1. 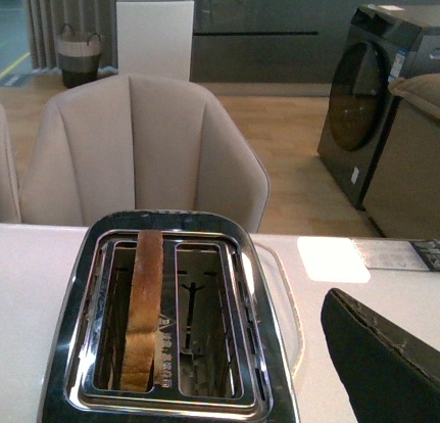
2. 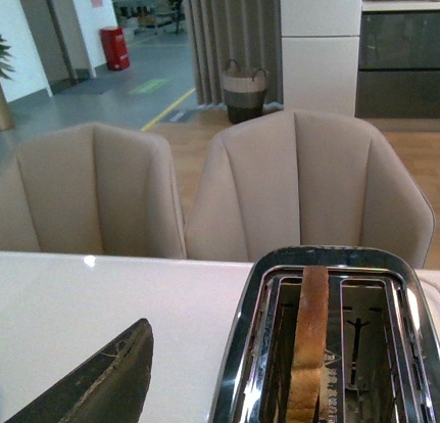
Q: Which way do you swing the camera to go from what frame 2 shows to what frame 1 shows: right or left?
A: Right.
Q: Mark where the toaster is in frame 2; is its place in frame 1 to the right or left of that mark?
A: Left.
